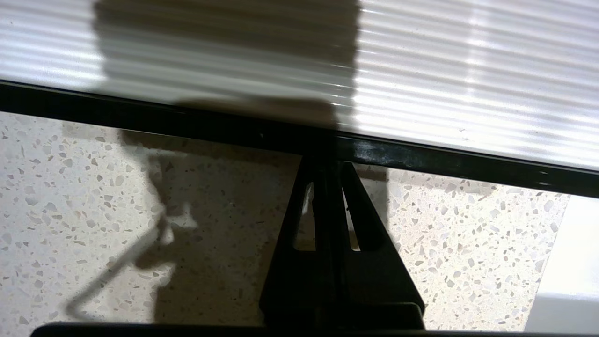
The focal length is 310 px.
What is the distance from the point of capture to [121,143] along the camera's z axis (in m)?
0.150

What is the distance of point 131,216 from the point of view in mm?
158

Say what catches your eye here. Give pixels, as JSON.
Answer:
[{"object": "ribbed white panel", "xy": [444, 70]}]

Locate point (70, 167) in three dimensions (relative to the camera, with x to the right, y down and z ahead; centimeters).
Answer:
(-11.5, -0.3, 15.1)

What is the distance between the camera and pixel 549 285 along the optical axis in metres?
0.185

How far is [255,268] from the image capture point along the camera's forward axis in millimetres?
167

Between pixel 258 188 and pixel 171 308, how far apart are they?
85mm

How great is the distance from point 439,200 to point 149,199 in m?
0.156

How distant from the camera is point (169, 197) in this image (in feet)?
0.514

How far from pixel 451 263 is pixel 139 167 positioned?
0.593ft

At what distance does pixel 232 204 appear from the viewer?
15.9 centimetres

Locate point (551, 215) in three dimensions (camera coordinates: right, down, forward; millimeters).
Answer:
(148, 25, 177)

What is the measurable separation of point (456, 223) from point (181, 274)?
0.516ft

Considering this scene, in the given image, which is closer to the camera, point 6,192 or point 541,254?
point 6,192

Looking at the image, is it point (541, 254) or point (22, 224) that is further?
point (541, 254)

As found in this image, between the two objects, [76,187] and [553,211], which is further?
[553,211]

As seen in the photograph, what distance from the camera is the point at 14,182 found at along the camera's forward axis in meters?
0.150

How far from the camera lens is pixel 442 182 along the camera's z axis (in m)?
0.166
